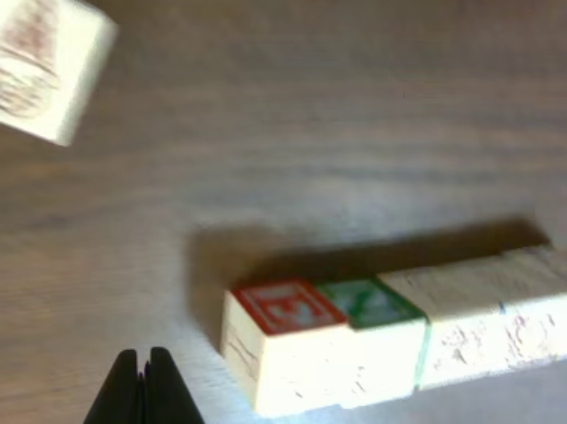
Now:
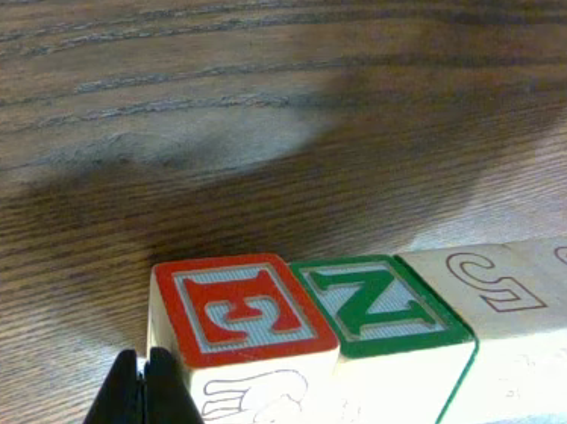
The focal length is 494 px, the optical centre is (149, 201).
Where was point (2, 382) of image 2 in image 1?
[138, 330]
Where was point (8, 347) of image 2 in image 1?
[146, 308]
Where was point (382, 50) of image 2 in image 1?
[421, 140]
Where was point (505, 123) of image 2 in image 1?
[529, 198]
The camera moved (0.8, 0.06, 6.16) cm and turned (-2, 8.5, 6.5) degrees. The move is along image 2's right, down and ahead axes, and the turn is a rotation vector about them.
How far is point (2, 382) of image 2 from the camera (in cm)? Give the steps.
Match in image 1: (138, 330)
Lens distortion: small
Corrected for the turn = (138, 330) rotated by (2, -8.5, -6.5) degrees = (78, 318)
Parallax in x = 78 − 2 = 76 px
Pixels from centre = 78 − 149 = -71 px
Depth = (focal length × move right − pixels from centre × move ahead) ÷ parallax = (494 × 0.8 − (-71) × 6.16) ÷ 76 = (395.2 − (-437.36)) ÷ 76 = 832.56 ÷ 76 = 11.0 cm
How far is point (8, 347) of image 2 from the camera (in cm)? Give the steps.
Match in image 1: (146, 308)
Lens distortion: small
Corrected for the turn = (146, 308) rotated by (2, -8.5, -6.5) degrees = (84, 295)
Parallax in x = 84 − 8 = 76 px
Pixels from centre = 84 − 149 = -65 px
Depth = (focal length × move right − pixels from centre × move ahead) ÷ parallax = (494 × 0.8 − (-65) × 6.16) ÷ 76 = (395.2 − (-400.4)) ÷ 76 = 795.6 ÷ 76 = 10.5 cm
